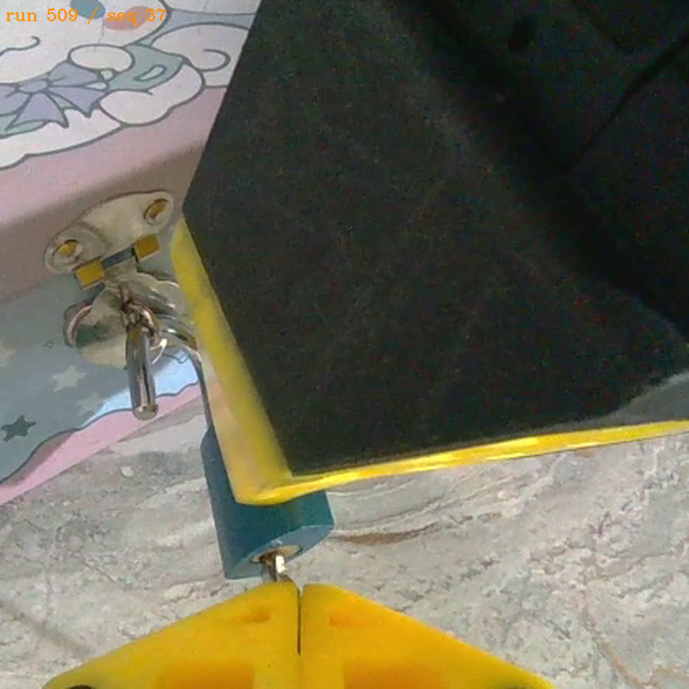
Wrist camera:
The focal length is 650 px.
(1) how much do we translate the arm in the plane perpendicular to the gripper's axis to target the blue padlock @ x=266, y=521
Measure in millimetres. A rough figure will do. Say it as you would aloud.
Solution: left: five millimetres, up: fourteen millimetres
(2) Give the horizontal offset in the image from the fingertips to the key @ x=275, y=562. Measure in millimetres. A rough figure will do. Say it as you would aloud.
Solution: left: three millimetres
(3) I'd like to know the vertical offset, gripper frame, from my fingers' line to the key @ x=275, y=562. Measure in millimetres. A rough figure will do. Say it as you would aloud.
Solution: up: five millimetres
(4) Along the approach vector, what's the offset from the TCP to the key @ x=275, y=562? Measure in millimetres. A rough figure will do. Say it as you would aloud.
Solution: eight millimetres
